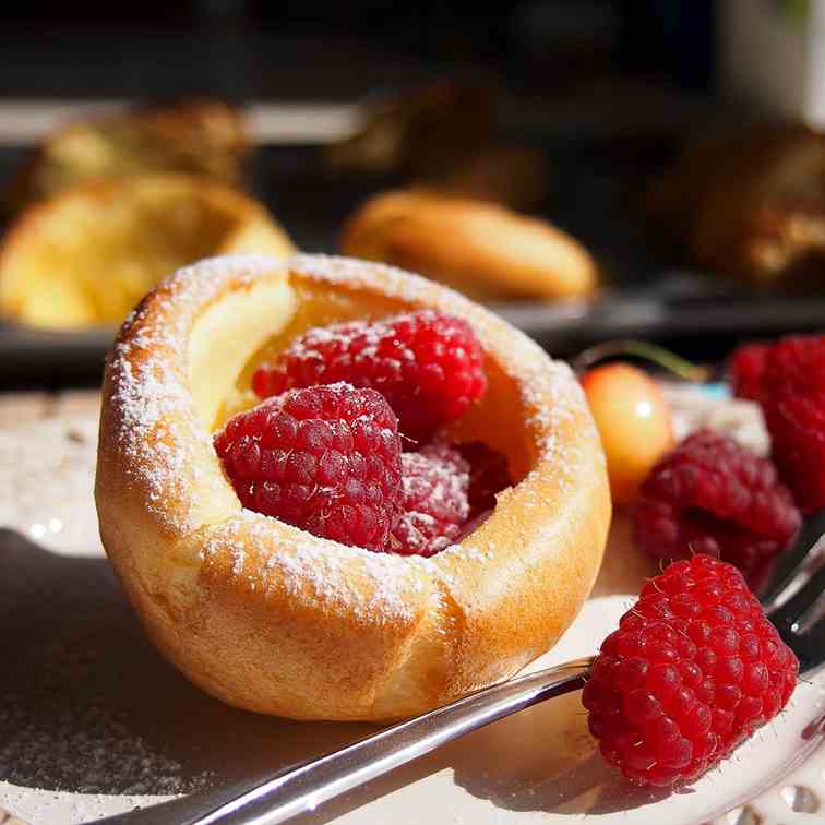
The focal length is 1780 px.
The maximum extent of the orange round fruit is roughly 21 mm.
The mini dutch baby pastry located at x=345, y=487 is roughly 62 mm across.
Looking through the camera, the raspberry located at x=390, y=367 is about 227 mm away.
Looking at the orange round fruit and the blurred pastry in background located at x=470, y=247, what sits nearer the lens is the orange round fruit.
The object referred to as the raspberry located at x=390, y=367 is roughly 29 mm long.
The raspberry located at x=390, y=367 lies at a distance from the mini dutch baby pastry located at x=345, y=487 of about 25 mm.
